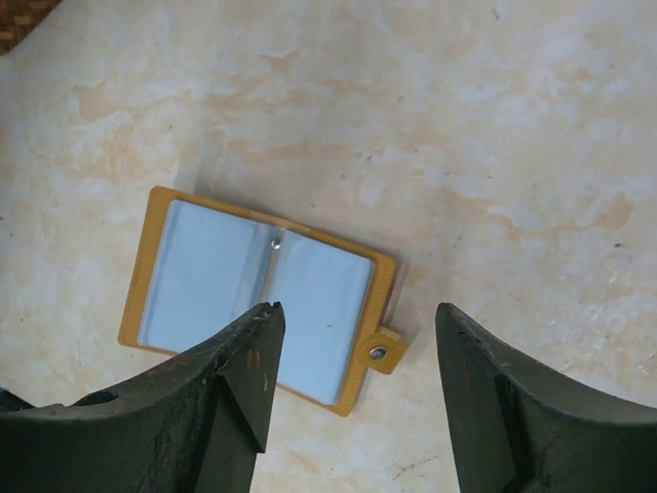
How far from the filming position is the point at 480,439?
9.0 centimetres

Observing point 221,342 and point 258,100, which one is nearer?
point 221,342

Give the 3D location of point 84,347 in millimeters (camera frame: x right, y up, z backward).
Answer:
(-184, -77, -350)

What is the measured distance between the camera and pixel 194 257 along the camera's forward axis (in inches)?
10.89

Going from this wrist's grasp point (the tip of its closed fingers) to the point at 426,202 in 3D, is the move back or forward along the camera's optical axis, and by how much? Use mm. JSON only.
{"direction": "forward", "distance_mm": 107}

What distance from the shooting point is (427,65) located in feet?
0.825

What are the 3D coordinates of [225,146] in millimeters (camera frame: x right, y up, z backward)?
(-67, 66, -299)

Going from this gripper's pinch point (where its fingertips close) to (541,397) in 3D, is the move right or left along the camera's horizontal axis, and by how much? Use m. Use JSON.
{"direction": "right", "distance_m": 0.026}

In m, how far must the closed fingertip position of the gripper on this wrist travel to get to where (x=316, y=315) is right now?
0.122

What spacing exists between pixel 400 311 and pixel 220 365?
18.4cm

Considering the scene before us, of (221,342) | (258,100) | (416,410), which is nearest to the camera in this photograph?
(221,342)

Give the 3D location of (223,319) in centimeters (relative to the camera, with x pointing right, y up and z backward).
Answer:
(-6.5, -4.6, -28.2)

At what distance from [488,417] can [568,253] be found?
17.9 centimetres

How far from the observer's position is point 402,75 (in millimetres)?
257

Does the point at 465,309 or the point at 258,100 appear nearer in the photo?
the point at 465,309

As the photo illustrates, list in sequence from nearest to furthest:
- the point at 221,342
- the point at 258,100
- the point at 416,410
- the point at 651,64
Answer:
the point at 221,342, the point at 651,64, the point at 416,410, the point at 258,100

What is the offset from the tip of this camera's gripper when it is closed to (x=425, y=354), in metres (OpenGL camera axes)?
(0.049, -0.043, -0.112)

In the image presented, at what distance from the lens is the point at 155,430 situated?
0.062 m

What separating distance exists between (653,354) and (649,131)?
117mm

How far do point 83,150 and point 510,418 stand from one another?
1.162ft

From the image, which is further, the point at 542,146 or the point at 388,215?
the point at 388,215

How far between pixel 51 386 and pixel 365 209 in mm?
290

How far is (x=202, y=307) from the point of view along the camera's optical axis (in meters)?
0.281

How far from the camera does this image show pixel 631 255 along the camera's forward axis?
0.220 meters

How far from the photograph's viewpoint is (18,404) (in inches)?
14.81

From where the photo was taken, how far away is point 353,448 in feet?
0.916

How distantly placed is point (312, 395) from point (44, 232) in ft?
0.808
